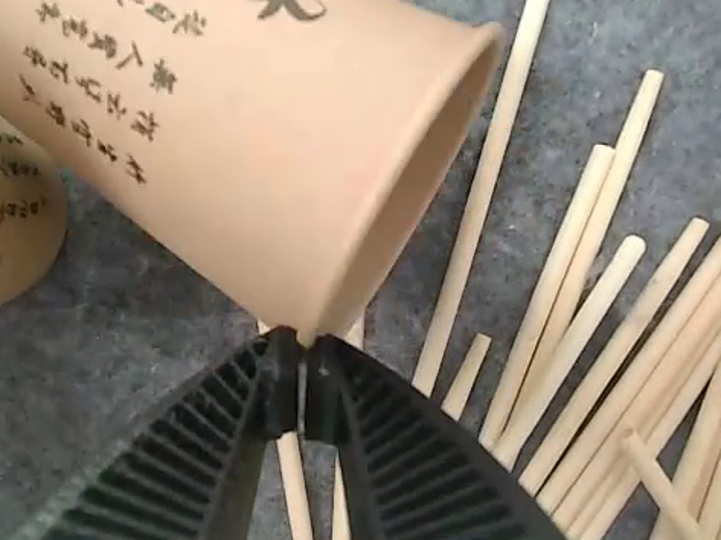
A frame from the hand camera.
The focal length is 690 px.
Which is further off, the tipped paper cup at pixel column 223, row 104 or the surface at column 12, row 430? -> surface at column 12, row 430
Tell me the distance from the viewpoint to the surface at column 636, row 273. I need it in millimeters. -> 184
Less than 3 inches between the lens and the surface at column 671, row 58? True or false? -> False.
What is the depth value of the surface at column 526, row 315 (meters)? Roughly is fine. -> 0.18
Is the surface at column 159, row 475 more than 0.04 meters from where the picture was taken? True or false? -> True.
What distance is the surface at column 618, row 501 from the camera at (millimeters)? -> 186
